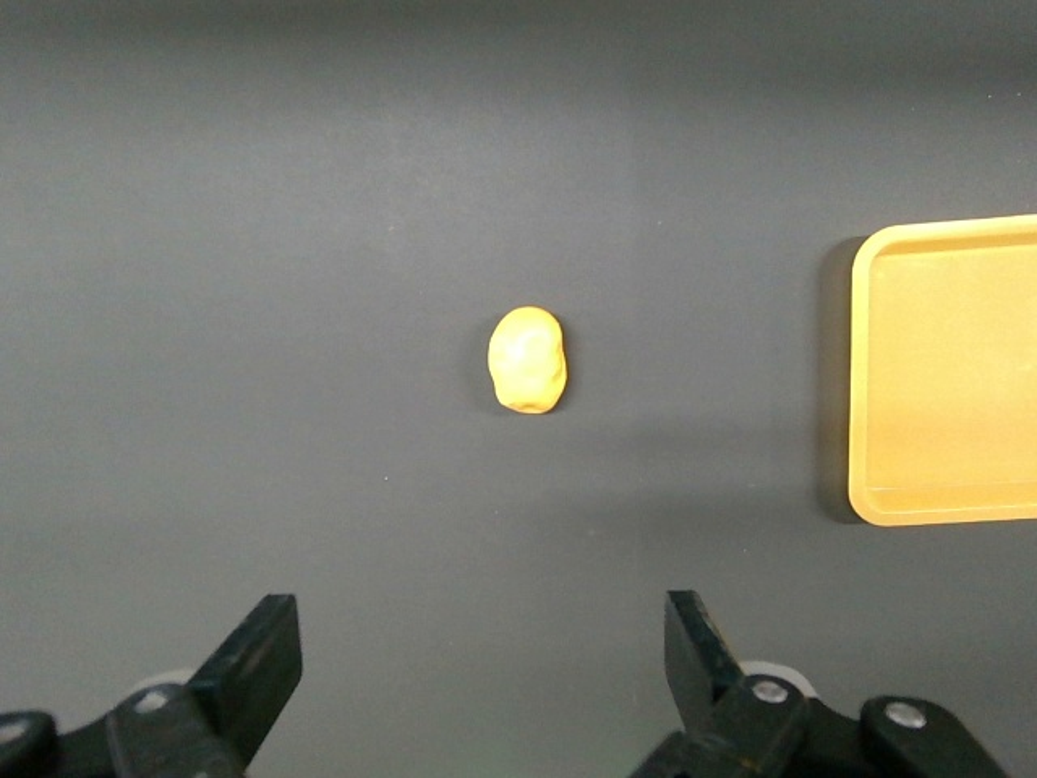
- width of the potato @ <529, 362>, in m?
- 0.068 meters.
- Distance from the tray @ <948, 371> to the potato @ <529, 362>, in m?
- 0.379 meters.
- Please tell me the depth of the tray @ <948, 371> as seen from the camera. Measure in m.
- 0.560 meters.
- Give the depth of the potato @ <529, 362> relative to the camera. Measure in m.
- 0.524 meters.
